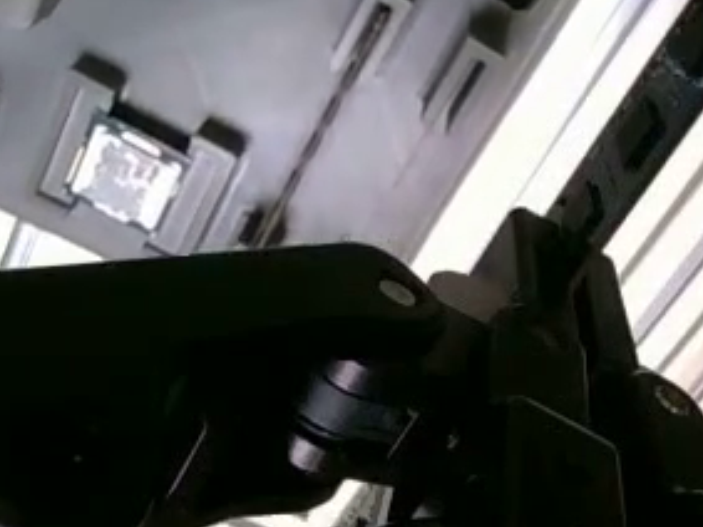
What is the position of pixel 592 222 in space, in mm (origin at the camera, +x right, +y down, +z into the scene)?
(37, -6, 148)

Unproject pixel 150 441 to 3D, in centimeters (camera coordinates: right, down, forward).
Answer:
(-1.6, 1.4, 8.0)

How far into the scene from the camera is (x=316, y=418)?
106mm

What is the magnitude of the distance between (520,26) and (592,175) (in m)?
0.21

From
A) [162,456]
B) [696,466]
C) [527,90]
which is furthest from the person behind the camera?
[527,90]

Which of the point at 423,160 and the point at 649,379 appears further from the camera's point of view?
the point at 423,160

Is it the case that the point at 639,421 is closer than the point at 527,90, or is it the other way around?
the point at 639,421

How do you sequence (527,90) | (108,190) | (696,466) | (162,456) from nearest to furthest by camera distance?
(162,456) < (696,466) < (527,90) < (108,190)

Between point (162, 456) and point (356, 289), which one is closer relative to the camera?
point (162, 456)

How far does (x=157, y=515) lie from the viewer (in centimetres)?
9.2

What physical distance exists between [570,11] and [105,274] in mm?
281

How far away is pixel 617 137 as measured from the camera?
146 millimetres

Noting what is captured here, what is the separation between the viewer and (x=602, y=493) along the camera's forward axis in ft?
0.28

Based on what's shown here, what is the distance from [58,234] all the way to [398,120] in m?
0.14

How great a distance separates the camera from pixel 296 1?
1.156 feet

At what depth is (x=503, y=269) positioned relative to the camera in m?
0.14

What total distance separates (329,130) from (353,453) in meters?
0.28

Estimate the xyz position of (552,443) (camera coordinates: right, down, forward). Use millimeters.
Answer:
(19, 17, 91)

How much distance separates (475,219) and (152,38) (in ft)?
0.44

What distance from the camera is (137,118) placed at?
0.38 metres

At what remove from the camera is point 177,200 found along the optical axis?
0.38m

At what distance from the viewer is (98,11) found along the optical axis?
36.4 cm
